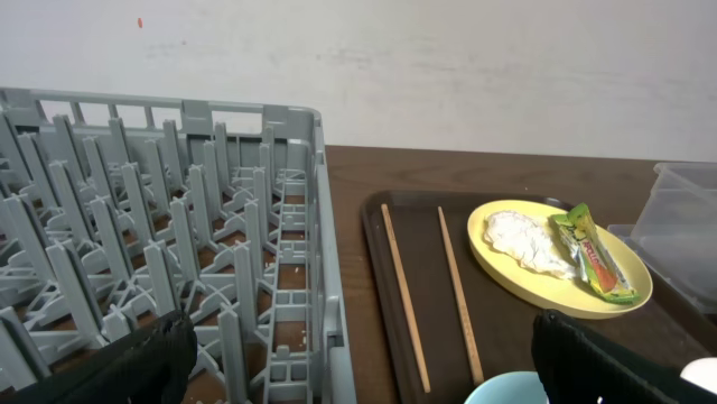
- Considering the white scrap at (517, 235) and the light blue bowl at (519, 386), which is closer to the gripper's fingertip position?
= light blue bowl
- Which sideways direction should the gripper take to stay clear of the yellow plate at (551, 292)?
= left
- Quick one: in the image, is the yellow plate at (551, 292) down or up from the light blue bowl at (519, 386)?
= up
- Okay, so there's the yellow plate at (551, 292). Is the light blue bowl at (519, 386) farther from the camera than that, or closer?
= closer
